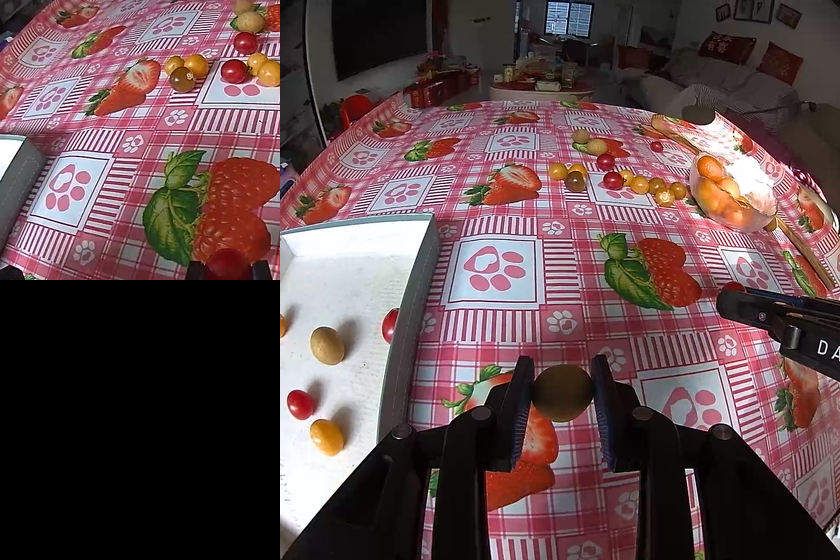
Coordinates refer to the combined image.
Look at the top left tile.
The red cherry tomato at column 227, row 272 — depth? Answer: It's roughly 0.108 metres from the lens.
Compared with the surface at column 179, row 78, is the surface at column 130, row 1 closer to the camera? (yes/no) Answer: no
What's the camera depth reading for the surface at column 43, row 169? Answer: Its depth is about 0.289 metres.
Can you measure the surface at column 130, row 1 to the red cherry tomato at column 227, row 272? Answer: Roughly 0.544 metres.
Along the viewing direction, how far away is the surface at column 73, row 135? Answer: Estimated at 0.301 metres.
